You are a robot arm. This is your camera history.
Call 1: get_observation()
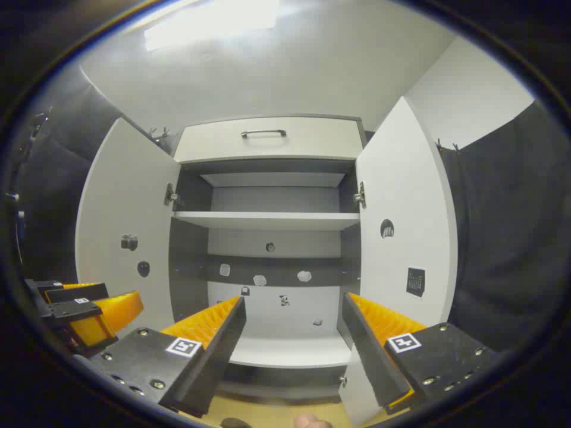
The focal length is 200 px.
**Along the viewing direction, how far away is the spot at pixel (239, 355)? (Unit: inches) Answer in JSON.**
{"answer_in": 15.6}

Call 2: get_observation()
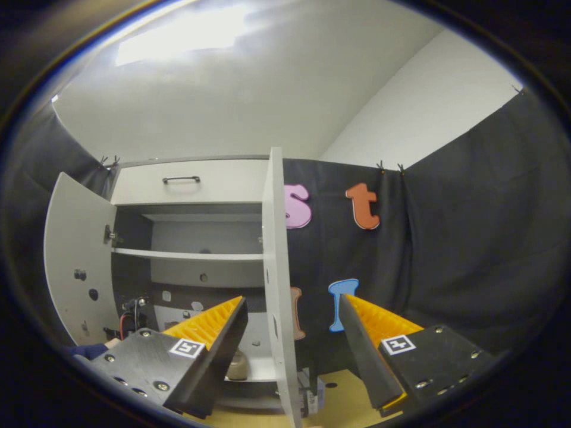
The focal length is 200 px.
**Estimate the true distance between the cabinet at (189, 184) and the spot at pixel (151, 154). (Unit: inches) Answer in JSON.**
{"answer_in": 121.5}

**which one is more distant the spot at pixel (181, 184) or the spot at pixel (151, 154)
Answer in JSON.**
{"answer": "spot at pixel (151, 154)"}

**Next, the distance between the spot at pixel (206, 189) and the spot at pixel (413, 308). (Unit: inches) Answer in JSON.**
{"answer_in": 42.3}

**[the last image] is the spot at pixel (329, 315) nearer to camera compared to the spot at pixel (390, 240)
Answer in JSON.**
{"answer": true}

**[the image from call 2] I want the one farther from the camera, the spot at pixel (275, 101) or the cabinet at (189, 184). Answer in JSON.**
{"answer": "spot at pixel (275, 101)"}

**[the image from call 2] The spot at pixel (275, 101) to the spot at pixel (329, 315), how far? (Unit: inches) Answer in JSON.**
{"answer_in": 101.4}

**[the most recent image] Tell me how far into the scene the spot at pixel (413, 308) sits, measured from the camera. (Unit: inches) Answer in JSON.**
{"answer_in": 27.4}

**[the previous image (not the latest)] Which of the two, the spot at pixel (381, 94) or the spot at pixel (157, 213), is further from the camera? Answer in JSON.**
{"answer": "spot at pixel (381, 94)"}

